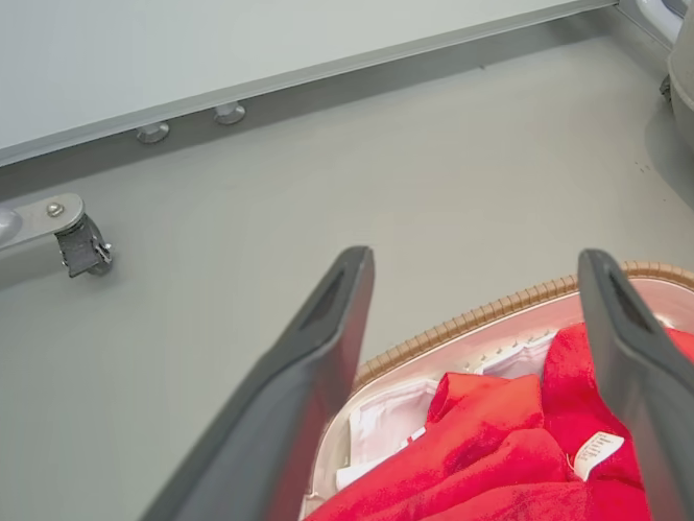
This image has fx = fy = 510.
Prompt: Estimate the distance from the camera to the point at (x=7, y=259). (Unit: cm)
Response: 68.5

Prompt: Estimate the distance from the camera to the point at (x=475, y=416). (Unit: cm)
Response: 31.2

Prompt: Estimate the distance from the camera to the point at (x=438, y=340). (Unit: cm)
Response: 34.2

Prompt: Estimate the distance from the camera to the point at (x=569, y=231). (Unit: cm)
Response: 54.8

